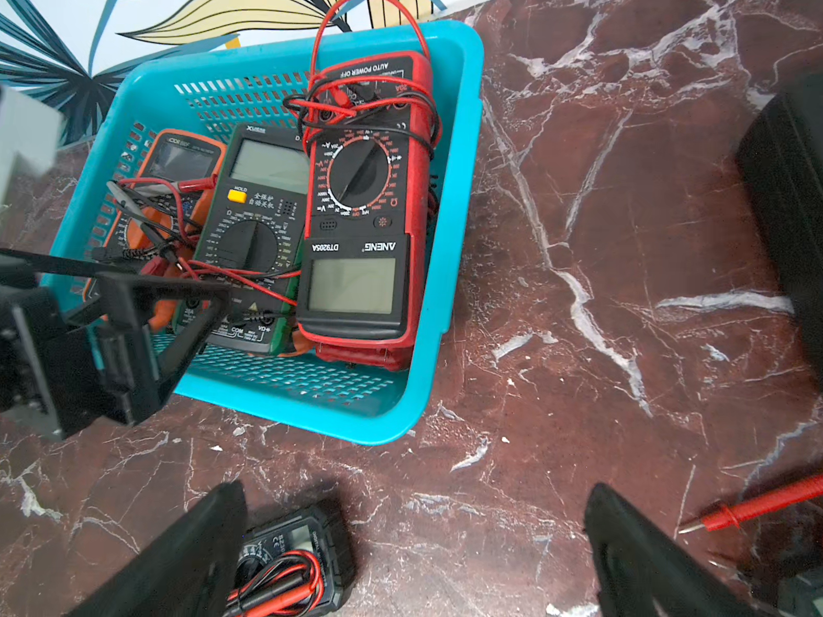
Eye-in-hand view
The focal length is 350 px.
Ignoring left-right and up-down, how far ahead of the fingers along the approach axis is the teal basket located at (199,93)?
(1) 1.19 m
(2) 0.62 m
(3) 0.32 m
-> (3)
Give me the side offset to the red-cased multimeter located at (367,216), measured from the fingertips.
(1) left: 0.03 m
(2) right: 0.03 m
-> (1)
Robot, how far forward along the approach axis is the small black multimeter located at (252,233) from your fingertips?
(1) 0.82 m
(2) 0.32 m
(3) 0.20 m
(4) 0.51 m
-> (3)
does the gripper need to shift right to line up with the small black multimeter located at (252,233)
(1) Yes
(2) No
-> (2)
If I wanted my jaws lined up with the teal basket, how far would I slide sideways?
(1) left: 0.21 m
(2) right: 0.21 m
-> (1)
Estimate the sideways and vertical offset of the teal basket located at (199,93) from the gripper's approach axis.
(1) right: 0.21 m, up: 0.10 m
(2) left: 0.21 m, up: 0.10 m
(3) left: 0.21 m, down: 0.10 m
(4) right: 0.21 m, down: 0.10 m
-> (2)
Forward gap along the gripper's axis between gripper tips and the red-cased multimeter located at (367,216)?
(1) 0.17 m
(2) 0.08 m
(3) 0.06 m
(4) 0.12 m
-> (1)
